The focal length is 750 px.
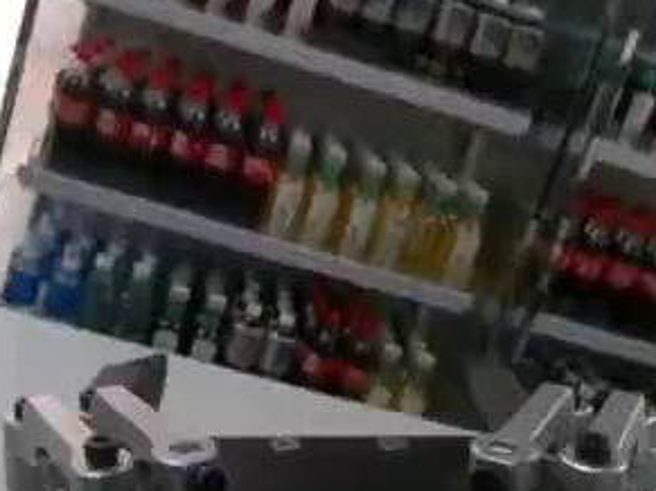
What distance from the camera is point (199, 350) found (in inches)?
56.28

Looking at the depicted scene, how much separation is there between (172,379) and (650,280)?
1211 mm

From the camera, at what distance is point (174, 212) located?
1347 millimetres

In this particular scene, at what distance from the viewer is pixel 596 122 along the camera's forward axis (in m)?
1.302

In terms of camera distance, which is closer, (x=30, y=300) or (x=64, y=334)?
(x=64, y=334)

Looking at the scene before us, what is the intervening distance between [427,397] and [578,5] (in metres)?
0.811

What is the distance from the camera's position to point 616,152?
57.94 inches

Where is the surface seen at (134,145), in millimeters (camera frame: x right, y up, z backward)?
(-357, 184, -1335)

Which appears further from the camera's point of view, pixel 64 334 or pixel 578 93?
pixel 578 93

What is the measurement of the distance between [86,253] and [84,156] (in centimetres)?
20.0

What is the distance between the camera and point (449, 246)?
57.52 inches

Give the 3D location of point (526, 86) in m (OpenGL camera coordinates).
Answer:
(0.386, 0.314, -1.468)

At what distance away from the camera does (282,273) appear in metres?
1.625

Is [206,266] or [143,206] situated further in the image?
[206,266]

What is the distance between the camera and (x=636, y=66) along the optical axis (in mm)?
1484

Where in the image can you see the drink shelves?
(300, 104)

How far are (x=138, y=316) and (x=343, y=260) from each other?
1.321 ft

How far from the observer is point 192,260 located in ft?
5.176
